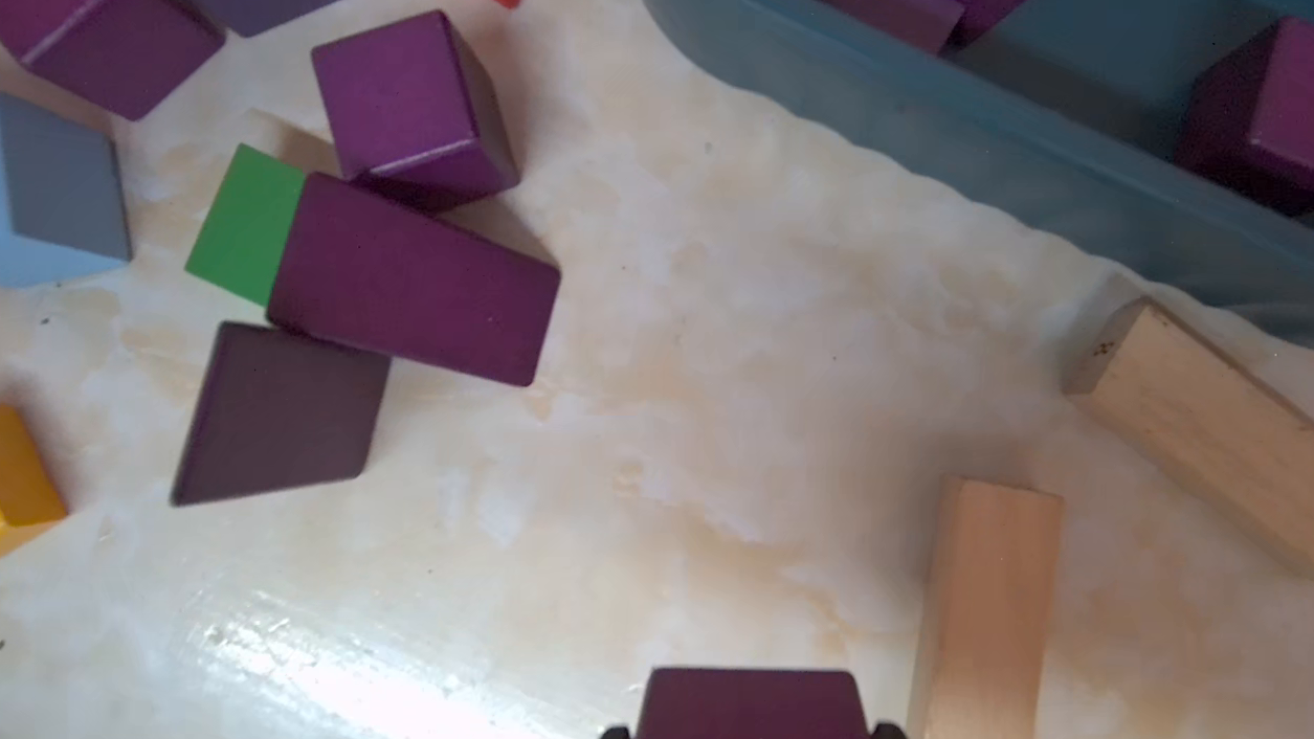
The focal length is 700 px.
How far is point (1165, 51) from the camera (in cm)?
18.2
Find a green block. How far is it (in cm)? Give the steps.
Position in the image: (239, 248)
Edges: (225, 288), (277, 161)
Span in the image = √((277 - 225)² + (288 - 161)²) = 137 px
Real span ≈ 2.9 cm
Depth = focal length · real span / span in the image = 700 · 2.9 / 137 = 14.8 cm
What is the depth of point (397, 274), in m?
0.146
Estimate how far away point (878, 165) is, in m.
0.181
